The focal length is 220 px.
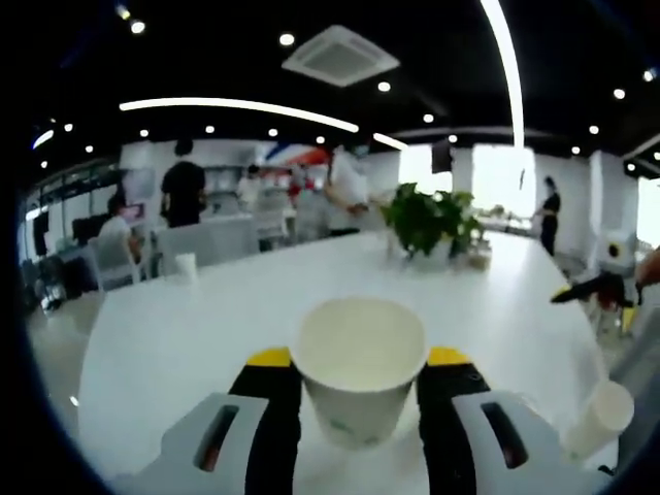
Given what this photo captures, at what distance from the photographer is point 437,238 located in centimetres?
69.8

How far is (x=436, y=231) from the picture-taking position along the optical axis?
687 mm

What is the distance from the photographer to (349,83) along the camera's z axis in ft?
6.799

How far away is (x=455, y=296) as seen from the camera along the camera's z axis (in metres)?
0.527

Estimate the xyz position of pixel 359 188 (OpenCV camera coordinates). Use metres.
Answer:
(0.055, -0.477, 1.568)

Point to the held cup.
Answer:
(360, 356)

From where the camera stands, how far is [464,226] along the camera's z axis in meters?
0.710

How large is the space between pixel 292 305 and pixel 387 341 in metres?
0.417

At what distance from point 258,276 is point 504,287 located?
777mm

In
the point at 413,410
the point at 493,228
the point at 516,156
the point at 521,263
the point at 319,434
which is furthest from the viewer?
the point at 516,156

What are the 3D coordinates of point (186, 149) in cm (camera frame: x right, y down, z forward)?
(-160.0, -100.5, 148.7)

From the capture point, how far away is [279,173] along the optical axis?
15.841 feet

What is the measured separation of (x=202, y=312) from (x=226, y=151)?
4.826m

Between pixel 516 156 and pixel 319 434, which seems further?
pixel 516 156

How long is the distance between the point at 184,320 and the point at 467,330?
1.995ft

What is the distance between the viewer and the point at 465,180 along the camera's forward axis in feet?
15.075

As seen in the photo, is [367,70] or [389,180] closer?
[367,70]

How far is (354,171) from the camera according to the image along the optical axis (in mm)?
1535
